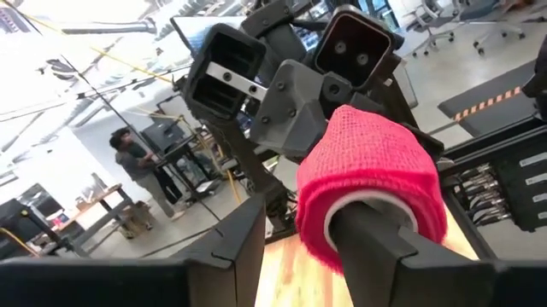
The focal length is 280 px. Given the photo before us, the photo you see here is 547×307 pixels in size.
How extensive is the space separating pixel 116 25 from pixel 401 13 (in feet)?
13.67

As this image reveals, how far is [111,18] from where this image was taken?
3606 mm

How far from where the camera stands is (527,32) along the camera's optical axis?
10.069ft

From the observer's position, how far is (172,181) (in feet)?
14.20

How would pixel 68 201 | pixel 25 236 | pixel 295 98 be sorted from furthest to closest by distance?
pixel 68 201, pixel 25 236, pixel 295 98

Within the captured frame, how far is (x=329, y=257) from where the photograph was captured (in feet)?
0.34

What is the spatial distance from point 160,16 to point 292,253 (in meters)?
4.60

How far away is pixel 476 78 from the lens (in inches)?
112.09

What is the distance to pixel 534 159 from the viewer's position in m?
0.51

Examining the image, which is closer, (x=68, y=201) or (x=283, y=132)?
(x=283, y=132)

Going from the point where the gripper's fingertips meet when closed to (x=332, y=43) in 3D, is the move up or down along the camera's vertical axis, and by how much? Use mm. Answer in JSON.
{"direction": "up", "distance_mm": 102}

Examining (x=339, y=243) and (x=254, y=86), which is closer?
(x=339, y=243)

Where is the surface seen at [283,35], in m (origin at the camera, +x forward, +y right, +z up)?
(0.250, 0.007, 0.110)

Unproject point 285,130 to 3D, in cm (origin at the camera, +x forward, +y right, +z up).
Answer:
(18.0, 0.7, 1.7)

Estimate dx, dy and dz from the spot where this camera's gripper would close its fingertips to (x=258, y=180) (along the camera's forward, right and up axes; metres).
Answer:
(0.547, -0.051, -0.038)

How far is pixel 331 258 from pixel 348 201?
0.03 meters

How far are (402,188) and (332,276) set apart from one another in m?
0.49

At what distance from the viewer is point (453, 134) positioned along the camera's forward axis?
2.22m

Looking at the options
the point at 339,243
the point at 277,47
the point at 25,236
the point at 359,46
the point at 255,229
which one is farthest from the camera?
the point at 25,236

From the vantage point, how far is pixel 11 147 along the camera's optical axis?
148.80 inches

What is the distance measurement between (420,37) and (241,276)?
17.106ft

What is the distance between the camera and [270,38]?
0.811 feet

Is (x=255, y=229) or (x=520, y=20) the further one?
(x=520, y=20)

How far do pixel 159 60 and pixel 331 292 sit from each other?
16.041ft

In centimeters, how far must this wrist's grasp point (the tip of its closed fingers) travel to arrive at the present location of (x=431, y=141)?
13.1

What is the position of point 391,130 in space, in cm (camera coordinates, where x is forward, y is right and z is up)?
(11.1, 4.6, 1.1)

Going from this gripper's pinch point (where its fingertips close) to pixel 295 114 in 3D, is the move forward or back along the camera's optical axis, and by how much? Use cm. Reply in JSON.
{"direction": "forward", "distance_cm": 6.8}
